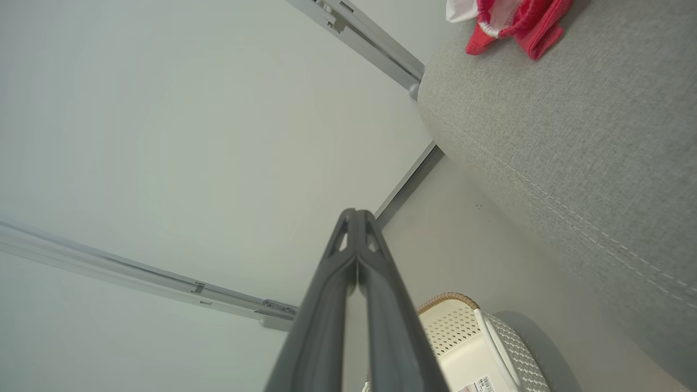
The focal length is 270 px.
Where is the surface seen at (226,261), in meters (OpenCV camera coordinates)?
(-0.439, 0.242, 0.966)

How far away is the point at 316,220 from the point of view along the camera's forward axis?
3.013 ft

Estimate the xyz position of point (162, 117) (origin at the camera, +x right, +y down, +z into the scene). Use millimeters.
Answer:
(-492, -204, 700)

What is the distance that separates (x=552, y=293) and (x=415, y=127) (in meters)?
0.525

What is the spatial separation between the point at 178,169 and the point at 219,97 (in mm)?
254

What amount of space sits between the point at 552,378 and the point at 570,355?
44mm

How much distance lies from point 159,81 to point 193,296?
2.213 ft

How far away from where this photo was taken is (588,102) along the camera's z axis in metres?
0.178

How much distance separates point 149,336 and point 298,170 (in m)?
0.637

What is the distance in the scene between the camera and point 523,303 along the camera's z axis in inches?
18.94

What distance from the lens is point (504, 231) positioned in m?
0.573

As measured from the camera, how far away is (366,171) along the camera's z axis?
84.5cm

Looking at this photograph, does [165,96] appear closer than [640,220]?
No

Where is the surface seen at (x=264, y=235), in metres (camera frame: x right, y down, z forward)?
(-0.288, 0.142, 0.929)

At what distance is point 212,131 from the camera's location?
0.734m

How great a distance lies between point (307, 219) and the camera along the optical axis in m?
0.912

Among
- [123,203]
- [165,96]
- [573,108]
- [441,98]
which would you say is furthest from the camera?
[123,203]

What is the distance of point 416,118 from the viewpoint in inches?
30.47

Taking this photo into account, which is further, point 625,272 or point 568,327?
point 568,327

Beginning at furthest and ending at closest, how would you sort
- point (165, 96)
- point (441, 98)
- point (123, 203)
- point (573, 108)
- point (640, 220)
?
point (123, 203) > point (165, 96) > point (441, 98) > point (573, 108) > point (640, 220)

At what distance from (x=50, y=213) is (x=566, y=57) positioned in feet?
4.141

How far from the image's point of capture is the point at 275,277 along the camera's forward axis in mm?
1034

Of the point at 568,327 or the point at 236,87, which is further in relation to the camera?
the point at 236,87
